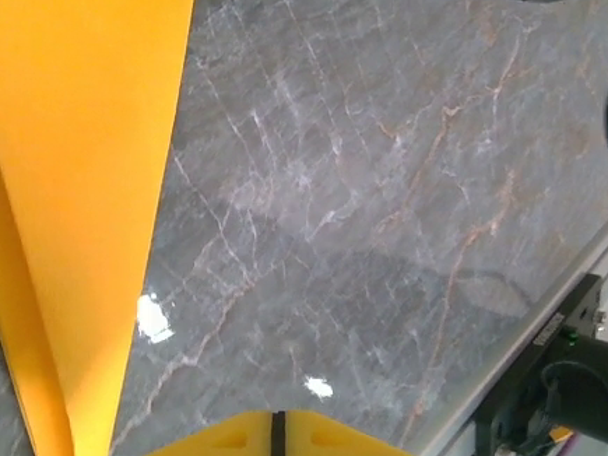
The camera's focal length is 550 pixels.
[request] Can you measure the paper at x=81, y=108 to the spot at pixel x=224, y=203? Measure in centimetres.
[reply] 4.6 centimetres.
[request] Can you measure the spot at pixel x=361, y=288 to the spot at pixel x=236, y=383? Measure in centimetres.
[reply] 6.1 centimetres.
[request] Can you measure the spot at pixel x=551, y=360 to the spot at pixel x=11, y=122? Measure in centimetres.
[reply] 34.6 centimetres.
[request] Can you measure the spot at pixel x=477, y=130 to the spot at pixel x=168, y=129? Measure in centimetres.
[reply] 16.6 centimetres.
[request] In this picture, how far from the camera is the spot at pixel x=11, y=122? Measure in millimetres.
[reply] 93 millimetres.
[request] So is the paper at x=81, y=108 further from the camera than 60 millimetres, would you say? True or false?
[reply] True.
